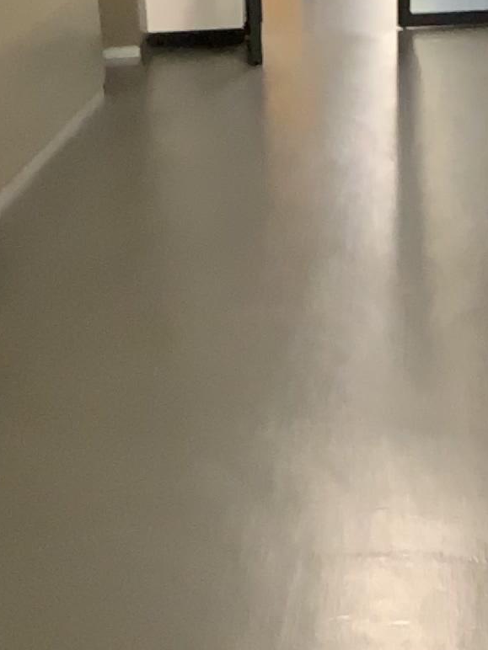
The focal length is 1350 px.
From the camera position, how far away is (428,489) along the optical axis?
2.92m

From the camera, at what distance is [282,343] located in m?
3.72

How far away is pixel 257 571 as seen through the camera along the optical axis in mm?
2661

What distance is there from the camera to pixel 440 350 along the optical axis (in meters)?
3.62

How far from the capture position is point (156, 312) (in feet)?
13.1

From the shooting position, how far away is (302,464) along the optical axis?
3054mm

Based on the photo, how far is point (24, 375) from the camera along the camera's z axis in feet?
11.8
